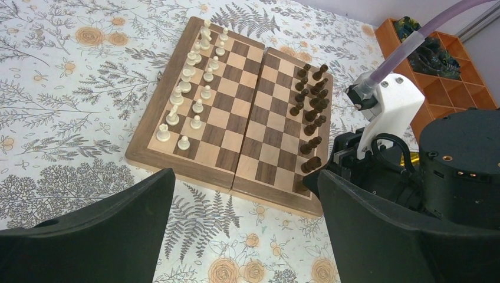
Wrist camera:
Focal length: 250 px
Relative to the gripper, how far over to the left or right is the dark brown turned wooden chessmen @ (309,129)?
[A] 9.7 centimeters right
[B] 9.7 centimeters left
[A]
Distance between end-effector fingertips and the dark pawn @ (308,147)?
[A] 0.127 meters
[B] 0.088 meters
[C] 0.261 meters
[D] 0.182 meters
[C]
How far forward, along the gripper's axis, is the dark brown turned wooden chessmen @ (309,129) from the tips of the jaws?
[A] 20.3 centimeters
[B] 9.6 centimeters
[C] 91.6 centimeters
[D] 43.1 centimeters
[A]
